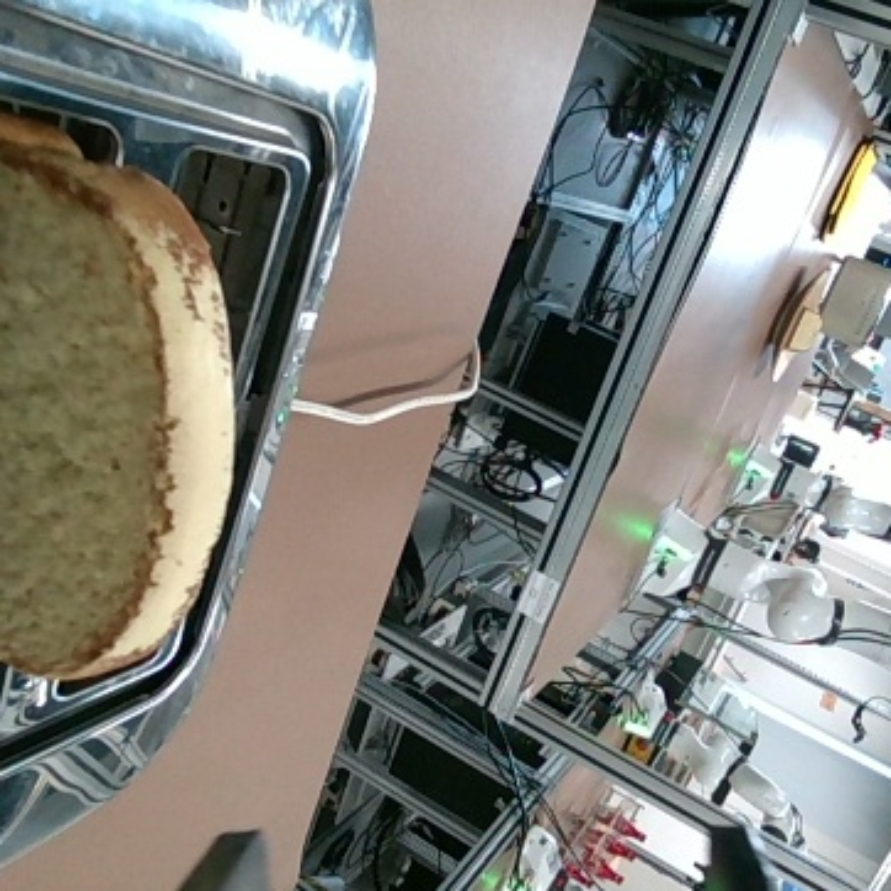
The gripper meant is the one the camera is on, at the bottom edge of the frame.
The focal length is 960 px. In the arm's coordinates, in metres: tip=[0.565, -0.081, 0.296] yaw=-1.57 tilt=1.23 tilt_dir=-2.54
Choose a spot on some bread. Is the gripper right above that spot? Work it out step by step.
Bread: at (50, 498)
Spot straight below the gripper: (143, 640)
Error right in the picture ≈ 0.009 m (measured parallel to the ground, though from here the point appears left of the landing spot)
Error up in the picture ≈ 0.025 m
Picture right, in the arm's axes = (cos(yaw), sin(yaw)) = (cos(-1.57), sin(-1.57)) = (0.001, -1.000)
Picture up, in the arm's axes = (-sin(yaw), cos(yaw)) = (1.000, 0.001)
Move = error right * picture right + error up * picture up = 0.009 * (0.001, -1.000) + 0.025 * (1.000, 0.001) = (0.025, -0.009) m
Goal = tip + move = (0.565, -0.081) + (0.025, -0.009) = (0.590, -0.090) m
Distance to move = sqrt(0.025^2 + (-0.009)^2) = 0.027 m
Lined up (within 0.02 m)? 0.027 >= 0.02, so no
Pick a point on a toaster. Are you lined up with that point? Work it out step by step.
Toaster: at (193, 47)
Spot straight below the gripper: (143, 640)
Error right in the picture ≈ 0.086 m
Error up in the picture ≈ 0.066 m
Picture right, in the arm's axes = (cos(yaw), sin(yaw)) = (cos(-1.57), sin(-1.57)) = (0.001, -1.000)
Picture up, in the arm's axes = (-sin(yaw), cos(yaw)) = (1.000, 0.001)
Move = error right * picture right + error up * picture up = 0.086 * (0.001, -1.000) + 0.066 * (1.000, 0.001) = (0.066, -0.086) m
Goal = tip + move = (0.565, -0.081) + (0.066, -0.086) = (0.631, -0.167) m
Distance to move = sqrt(0.066^2 + (-0.086)^2) = 0.108 m
Lined up (within 0.02 m)? 0.108 >= 0.02, so no
